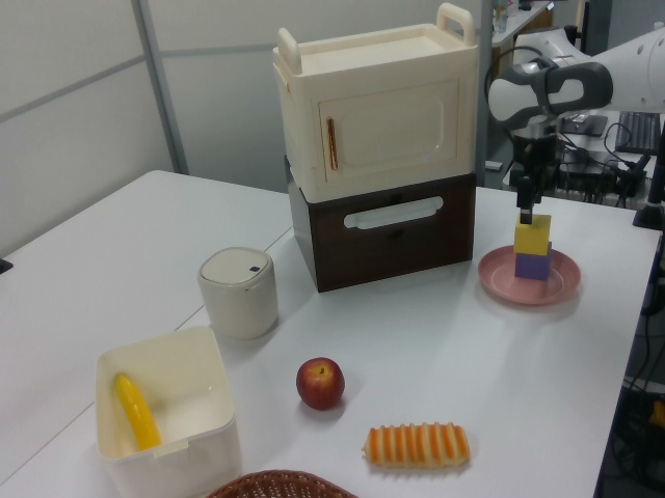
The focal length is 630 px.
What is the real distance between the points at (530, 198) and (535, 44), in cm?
26.9
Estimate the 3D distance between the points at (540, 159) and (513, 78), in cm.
22.5
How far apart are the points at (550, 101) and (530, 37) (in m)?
0.200
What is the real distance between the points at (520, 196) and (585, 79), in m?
0.346
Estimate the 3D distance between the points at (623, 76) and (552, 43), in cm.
25.6
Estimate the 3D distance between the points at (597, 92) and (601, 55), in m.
0.051
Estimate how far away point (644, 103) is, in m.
0.803
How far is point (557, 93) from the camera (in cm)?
88.8
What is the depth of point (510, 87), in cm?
97.5
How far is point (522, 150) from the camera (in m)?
1.155
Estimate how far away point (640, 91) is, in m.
0.794
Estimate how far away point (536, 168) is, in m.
1.164
